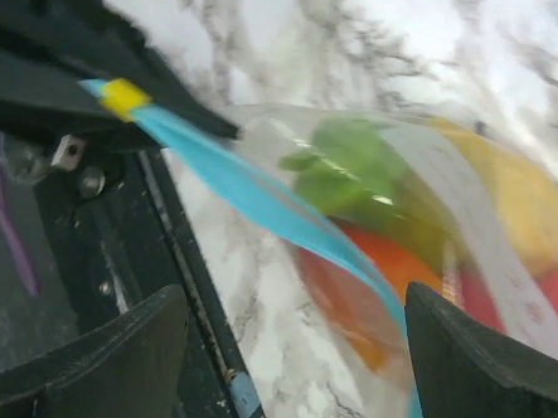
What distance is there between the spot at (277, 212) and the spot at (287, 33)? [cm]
~27.3 cm

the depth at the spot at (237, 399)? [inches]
~15.9 in

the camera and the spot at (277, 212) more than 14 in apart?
No

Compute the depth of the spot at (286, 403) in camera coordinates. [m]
~0.382 m

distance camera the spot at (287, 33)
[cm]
~40.9 cm

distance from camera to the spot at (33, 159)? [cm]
~52.5 cm

